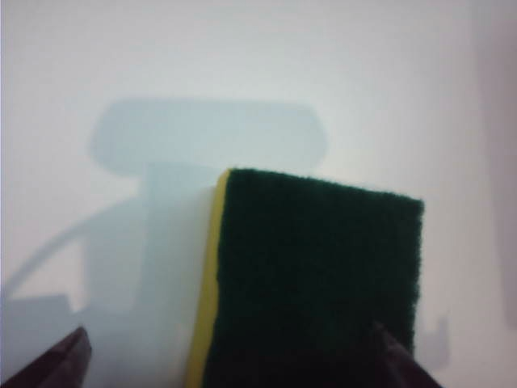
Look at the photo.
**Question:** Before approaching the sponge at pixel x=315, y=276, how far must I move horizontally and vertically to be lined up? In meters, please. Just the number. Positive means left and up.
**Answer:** -0.025, 0.002

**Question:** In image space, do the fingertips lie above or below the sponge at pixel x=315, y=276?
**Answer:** below

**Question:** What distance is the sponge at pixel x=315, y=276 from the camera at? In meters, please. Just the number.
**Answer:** 0.114

